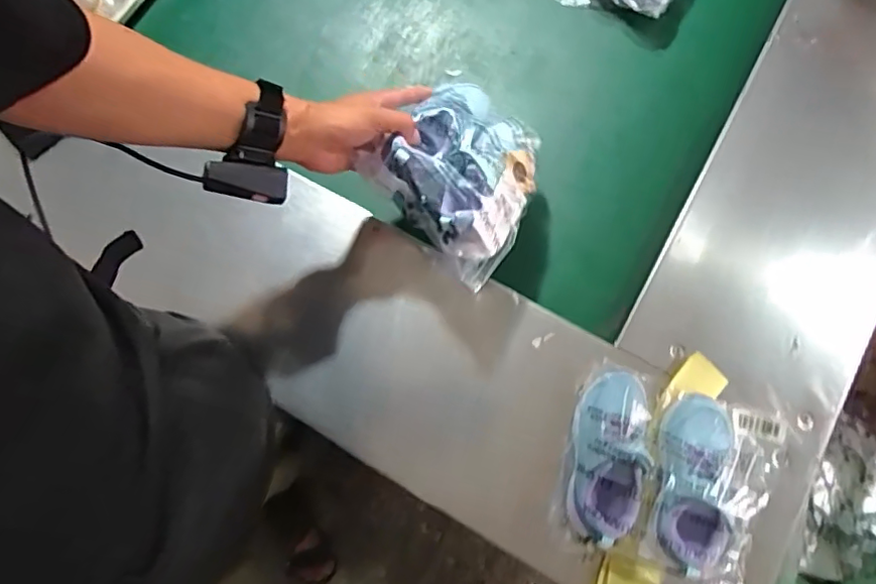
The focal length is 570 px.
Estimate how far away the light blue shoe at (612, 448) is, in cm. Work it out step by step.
Edges: (623, 369), (596, 547)
Physical size parallel to the image plane ≈ 18.2 cm
Size in the image = sqrt((623 - 596)^2 + (547 - 369)^2) = 180 px
Distance from the camera = focal length * physical size / size in the image = 570 * 18.2 / 180 = 57.6 cm
